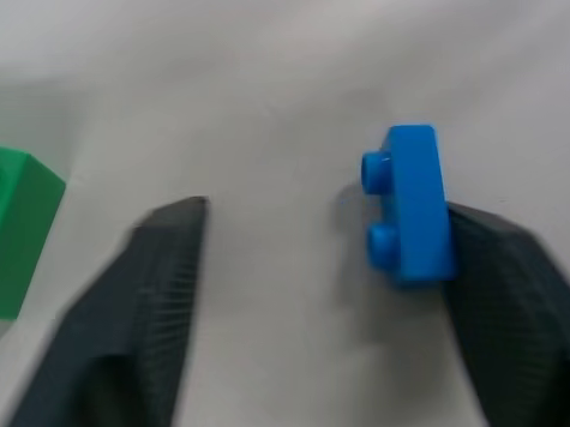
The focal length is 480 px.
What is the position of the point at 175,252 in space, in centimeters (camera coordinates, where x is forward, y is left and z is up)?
(8.0, 1.8, -0.6)

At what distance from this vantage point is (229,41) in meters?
0.123

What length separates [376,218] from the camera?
4.12 inches

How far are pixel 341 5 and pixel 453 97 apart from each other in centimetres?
4.0

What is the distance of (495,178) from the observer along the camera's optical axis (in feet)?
0.336

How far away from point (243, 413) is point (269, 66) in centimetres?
8.1

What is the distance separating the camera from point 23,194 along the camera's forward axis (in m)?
0.099

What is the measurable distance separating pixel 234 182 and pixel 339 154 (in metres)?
0.025

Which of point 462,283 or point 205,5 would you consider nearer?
point 462,283

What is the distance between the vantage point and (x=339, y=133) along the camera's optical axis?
112mm

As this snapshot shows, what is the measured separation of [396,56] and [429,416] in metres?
0.083

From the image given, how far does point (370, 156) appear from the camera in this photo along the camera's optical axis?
0.332 feet

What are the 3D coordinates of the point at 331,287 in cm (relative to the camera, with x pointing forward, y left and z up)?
(10.1, -1.0, -1.5)

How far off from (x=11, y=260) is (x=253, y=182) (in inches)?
2.13

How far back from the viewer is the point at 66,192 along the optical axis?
113 mm

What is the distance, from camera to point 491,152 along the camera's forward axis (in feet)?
0.345

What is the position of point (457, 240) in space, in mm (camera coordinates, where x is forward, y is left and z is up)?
(96, -35, -5)

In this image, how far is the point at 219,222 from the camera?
4.25 inches

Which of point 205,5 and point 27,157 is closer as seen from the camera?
point 27,157

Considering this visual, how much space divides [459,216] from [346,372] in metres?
0.039
